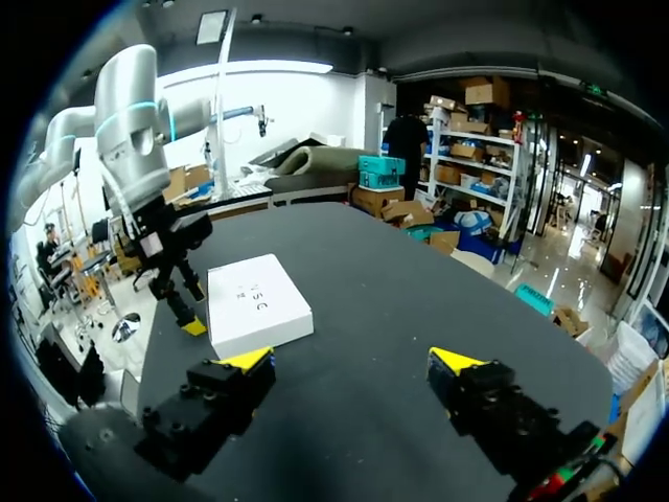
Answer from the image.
Q: what depth is the box at [256, 303] at
A. 0.5 ft
B. 2.1 ft
C. 1.0 ft
A: C
Q: Estimate how far the box at [256, 303] lies from the spot at [501, 271] in the physical scene.
A. 37.6 ft
B. 3.9 ft
C. 8.3 ft
D. 17.6 ft
A: C
Q: what is distance of the spot at [525, 168] to the camera
A. 5.7 ft
B. 3.3 ft
A: A
Q: Depth reading at the spot at [452, 157]?
A. 16.3 ft
B. 7.6 ft
C. 35.1 ft
A: B
